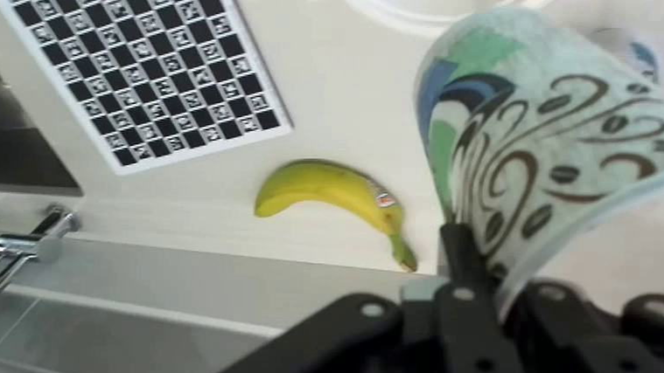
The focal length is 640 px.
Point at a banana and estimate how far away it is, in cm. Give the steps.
Position in the image: (327, 189)
Endpoints: (266, 178), (403, 227)
Size in the image = √((403 - 266)² + (227 - 178)²) = 145 px
Physical size ≈ 15.0 cm
Distance from the camera = focal length · physical size / size in the image = 640 · 15.0 / 145 = 66.2 cm
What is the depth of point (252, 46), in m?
0.56
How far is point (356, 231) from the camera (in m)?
0.69
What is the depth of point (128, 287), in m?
0.86
